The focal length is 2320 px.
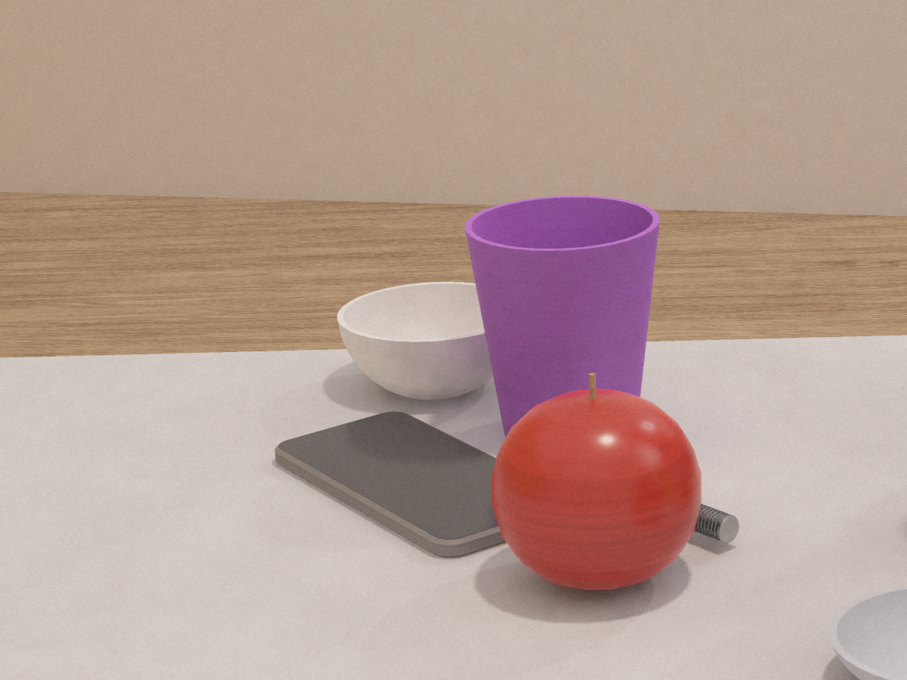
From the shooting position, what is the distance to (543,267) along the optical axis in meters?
1.010

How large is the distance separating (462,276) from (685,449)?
8.659 ft

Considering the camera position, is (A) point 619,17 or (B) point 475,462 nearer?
(B) point 475,462

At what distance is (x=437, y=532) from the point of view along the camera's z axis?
0.956m

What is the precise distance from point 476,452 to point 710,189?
2790mm

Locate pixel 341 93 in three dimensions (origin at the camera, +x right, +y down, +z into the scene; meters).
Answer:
(-0.189, -0.416, 3.909)

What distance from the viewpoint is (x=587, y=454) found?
87.6cm

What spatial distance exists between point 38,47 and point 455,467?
3.157 metres

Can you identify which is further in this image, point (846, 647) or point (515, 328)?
point (515, 328)

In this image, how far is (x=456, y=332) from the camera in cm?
117.3

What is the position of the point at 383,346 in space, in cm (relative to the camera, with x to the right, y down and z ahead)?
(-3.3, 0.3, 109.7)

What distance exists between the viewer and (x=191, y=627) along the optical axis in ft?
2.961

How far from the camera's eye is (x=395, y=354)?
1097mm

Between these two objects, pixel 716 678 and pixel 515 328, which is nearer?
pixel 716 678

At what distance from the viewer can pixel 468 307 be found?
3.844ft

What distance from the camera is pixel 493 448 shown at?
1.063 metres

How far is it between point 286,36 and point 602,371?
293.6 centimetres
